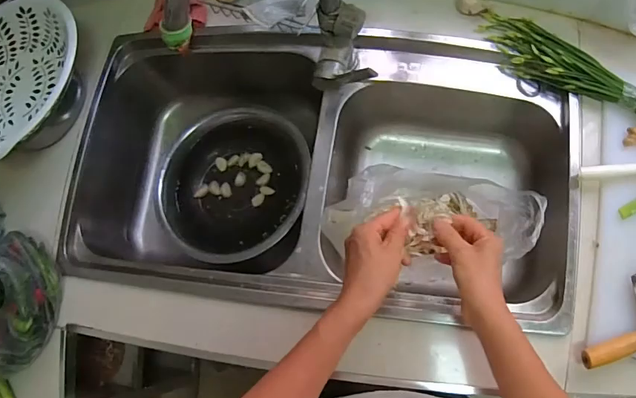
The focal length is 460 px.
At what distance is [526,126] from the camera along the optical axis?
67.1cm

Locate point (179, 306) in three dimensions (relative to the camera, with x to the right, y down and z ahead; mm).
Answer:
(-206, 146, 632)

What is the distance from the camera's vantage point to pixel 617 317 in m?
0.49

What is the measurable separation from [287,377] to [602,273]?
1.412 feet

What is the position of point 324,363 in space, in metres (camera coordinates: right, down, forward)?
(0.003, 0.153, 0.411)

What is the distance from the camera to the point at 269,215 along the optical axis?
79.9 centimetres

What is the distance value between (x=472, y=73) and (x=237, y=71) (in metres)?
0.45

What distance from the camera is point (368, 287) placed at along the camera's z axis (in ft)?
1.43

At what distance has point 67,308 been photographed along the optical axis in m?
0.63

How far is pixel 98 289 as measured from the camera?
643 mm

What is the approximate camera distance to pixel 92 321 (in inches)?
25.01

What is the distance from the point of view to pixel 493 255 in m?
0.45

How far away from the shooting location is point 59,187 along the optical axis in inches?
27.58

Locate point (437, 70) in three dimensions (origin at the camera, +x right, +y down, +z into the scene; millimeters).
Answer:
(174, -201, 667)

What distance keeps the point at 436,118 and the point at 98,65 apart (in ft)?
2.04
